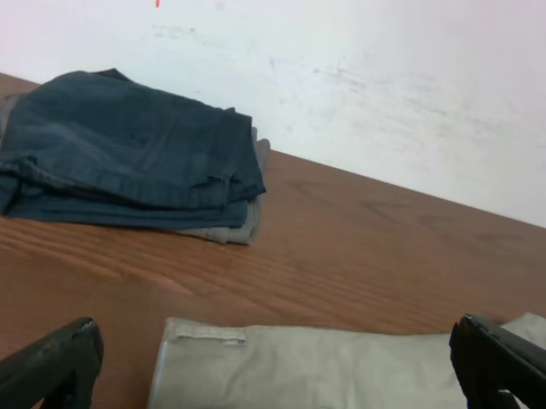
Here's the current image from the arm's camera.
[request] To drag the dark blue garment located at 122,155 toward the centre of the photo, which way should it be pulled, right or left? Answer in JSON.
[reply] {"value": "right"}
[request] Turned upside down by a half turn, would the image show the dark blue garment located at 122,155 in its right half? Answer in JSON.
[reply] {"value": "yes"}
